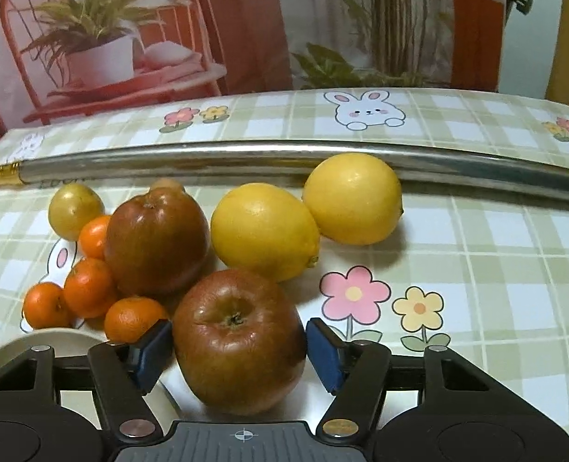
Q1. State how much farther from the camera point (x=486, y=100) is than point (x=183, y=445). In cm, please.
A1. 29.2

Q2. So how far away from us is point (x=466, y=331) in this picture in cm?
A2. 17.3

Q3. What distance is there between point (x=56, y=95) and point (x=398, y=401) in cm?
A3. 75.8

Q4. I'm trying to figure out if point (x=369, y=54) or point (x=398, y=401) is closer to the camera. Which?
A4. point (x=398, y=401)

